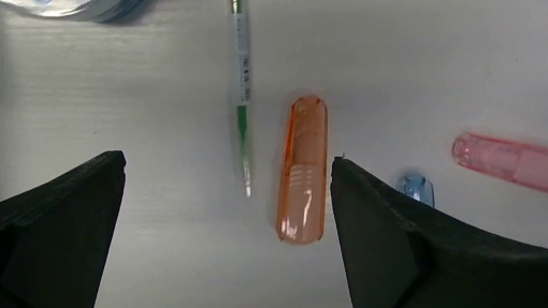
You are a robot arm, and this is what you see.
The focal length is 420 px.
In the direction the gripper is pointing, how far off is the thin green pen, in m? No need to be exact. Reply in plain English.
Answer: About 0.08 m along the axis.
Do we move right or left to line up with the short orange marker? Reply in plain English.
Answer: For the short orange marker, it's right.
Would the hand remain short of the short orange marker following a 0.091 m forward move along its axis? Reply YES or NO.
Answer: NO.
